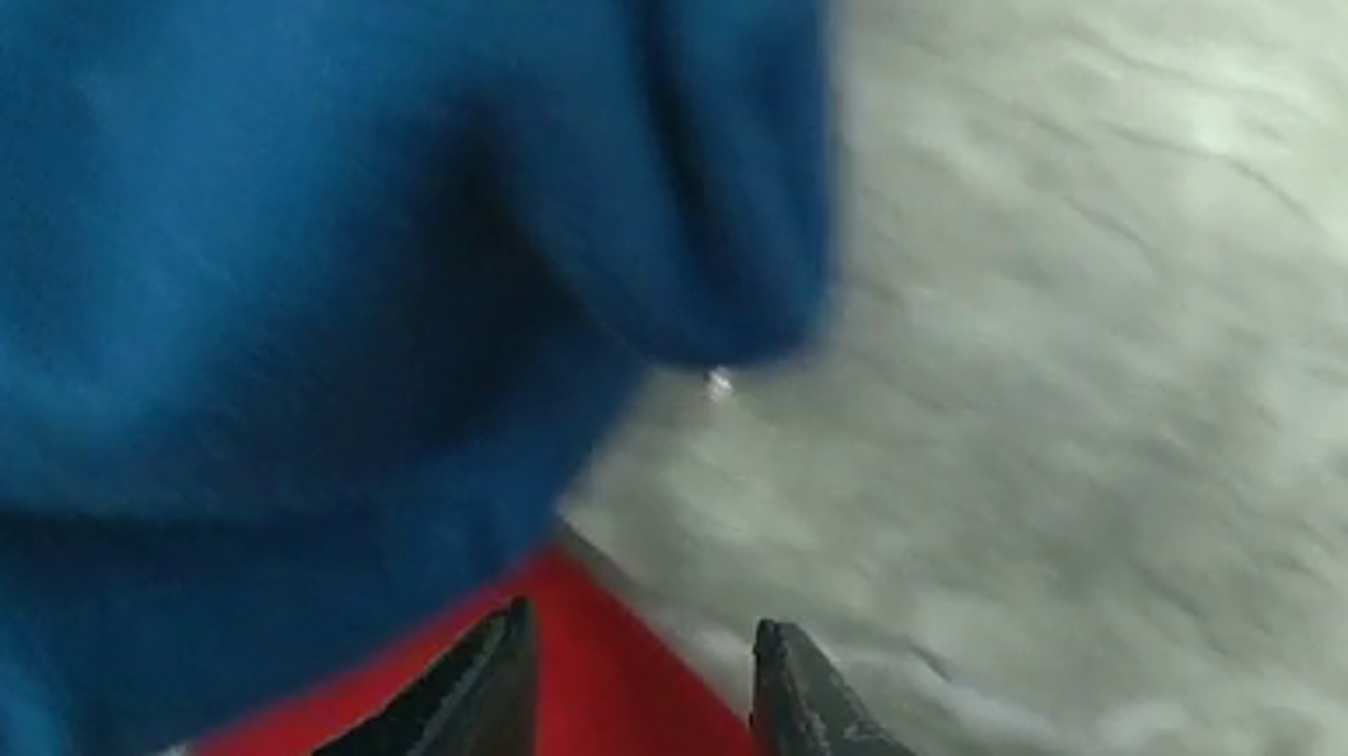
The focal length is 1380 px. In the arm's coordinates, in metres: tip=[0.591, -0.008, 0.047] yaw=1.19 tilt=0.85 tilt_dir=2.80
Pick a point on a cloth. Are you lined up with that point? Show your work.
Cloth: at (194, 99)
Spot straight below the gripper: (664, 616)
Gap right in the picture ≈ -0.017 m
Gap up in the picture ≈ 0.040 m
Picture right, in the arm's axes = (cos(yaw), sin(yaw)) = (cos(1.19), sin(1.19)) = (0.372, 0.928)
Picture up, in the arm's axes = (-sin(yaw), cos(yaw)) = (-0.928, 0.372)
Move = gap right · picture right + gap up · picture up = -0.017 · (0.372, 0.928) + 0.040 · (-0.928, 0.372) = (-0.043, -0.001) m
Goal = tip + move = (0.591, -0.008) + (-0.043, -0.001) = (0.548, -0.009) m
Distance to move = √((-0.043)² + (-0.001)²) = 0.043 m
Lined up (within 0.02 m)? 0.043 ≥ 0.02, so no
